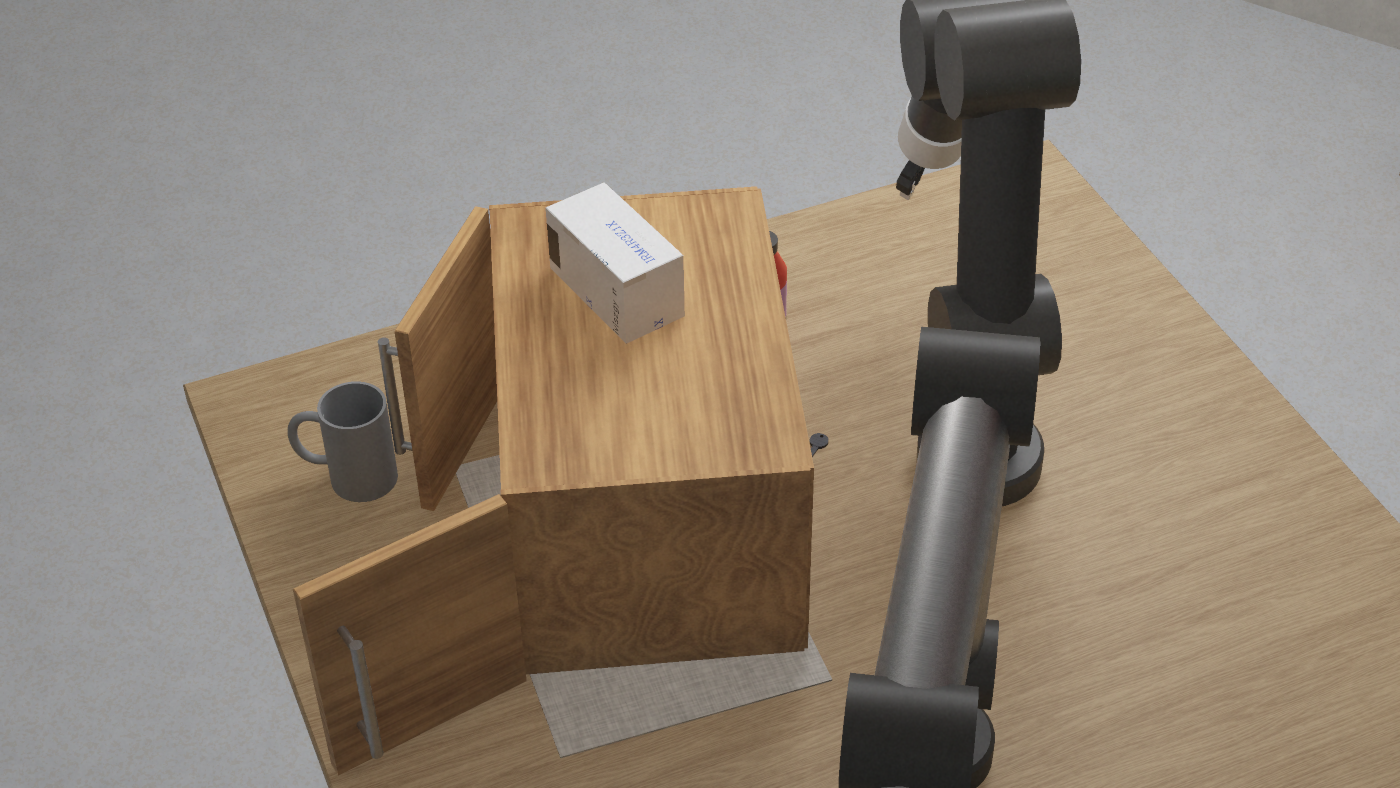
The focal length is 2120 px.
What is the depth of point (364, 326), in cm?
354.8
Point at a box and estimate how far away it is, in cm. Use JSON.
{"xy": [616, 262], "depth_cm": 189.5}
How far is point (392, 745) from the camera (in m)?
1.894
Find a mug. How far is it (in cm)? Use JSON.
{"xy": [352, 441], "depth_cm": 206.4}
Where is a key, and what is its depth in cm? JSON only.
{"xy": [818, 442], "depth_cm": 217.1}
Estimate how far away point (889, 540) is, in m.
2.077
